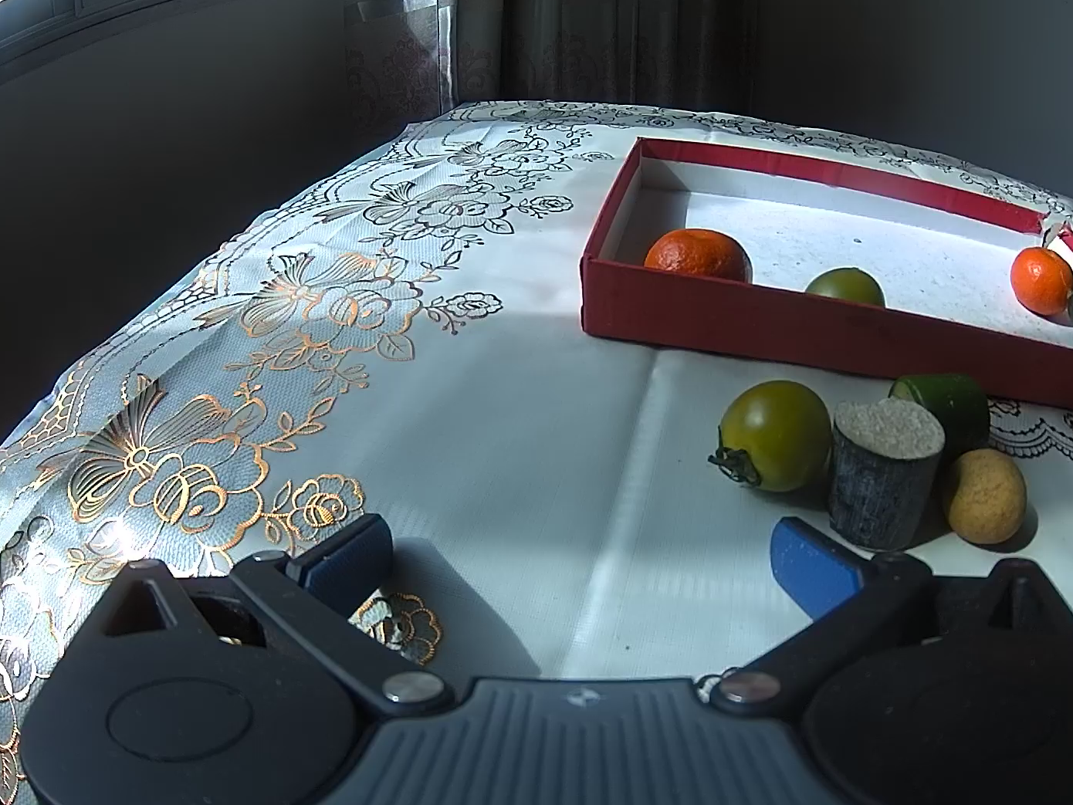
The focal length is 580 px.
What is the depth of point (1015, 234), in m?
0.311
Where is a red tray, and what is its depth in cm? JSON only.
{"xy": [828, 333], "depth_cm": 20.0}
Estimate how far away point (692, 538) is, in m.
0.154
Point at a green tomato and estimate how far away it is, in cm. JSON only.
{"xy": [775, 421], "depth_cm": 15.0}
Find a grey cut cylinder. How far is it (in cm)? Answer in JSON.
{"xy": [885, 472], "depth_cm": 13.6}
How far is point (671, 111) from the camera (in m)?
0.570
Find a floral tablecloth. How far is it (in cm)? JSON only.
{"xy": [304, 358], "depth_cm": 21.5}
